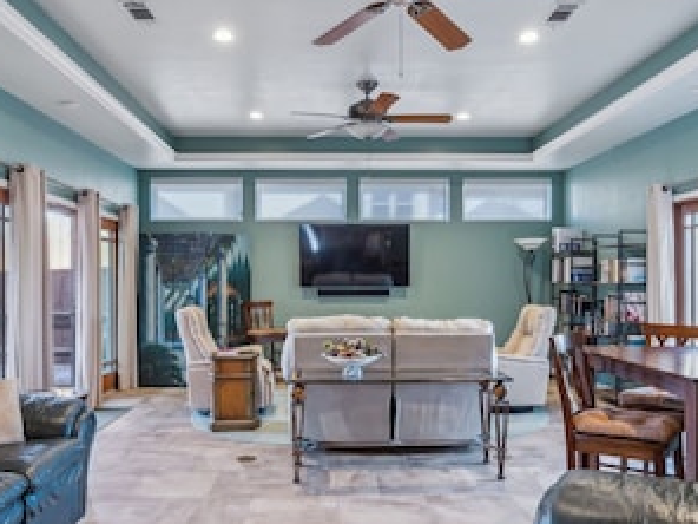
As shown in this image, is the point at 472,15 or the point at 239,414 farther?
the point at 239,414

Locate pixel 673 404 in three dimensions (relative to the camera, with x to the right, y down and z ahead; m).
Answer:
(1.91, 0.85, 3.70)

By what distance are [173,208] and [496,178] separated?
176 inches

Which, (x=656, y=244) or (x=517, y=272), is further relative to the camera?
(x=517, y=272)

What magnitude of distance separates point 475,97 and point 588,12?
6.89ft

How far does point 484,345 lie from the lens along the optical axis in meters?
4.76

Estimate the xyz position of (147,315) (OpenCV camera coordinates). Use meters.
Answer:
(-2.63, 0.71, 8.16)

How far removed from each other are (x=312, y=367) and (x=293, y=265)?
13.1ft

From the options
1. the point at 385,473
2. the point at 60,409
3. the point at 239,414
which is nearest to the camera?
the point at 60,409

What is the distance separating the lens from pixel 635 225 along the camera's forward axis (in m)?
6.86

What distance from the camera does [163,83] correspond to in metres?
5.99

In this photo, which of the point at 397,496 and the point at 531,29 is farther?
the point at 531,29

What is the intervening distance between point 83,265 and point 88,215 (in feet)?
1.69

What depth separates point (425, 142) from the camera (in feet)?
26.9

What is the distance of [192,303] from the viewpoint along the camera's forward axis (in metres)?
8.14

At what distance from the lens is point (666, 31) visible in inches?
188

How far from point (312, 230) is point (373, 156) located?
1257mm

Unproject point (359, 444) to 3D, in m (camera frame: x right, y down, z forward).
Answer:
(0.08, 1.39, 4.70)

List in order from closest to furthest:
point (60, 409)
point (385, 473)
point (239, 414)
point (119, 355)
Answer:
point (60, 409) < point (385, 473) < point (239, 414) < point (119, 355)

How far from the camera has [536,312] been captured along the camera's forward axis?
6387 mm

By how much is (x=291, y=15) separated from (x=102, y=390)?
15.7ft

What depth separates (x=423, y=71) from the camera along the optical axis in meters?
5.71

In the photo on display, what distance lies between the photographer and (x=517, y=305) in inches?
340
